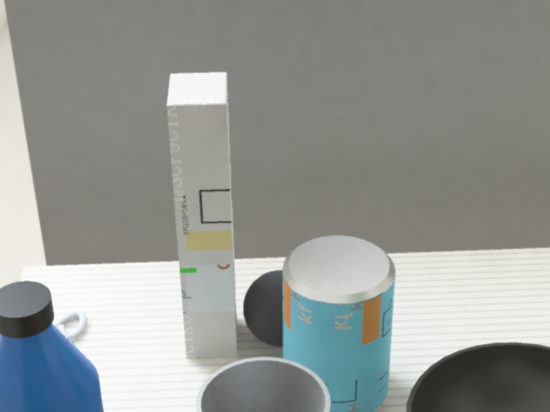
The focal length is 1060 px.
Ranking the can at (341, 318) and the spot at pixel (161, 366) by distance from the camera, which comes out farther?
The spot at pixel (161, 366)

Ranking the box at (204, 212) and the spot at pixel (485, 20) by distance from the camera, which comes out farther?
The spot at pixel (485, 20)

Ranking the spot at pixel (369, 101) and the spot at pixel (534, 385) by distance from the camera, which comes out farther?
The spot at pixel (369, 101)

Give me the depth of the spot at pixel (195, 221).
713 millimeters

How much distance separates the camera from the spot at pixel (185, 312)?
755 millimeters

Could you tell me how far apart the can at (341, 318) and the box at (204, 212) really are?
119 millimeters

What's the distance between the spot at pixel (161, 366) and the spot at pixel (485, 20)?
412 millimeters

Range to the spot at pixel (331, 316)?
668 millimeters

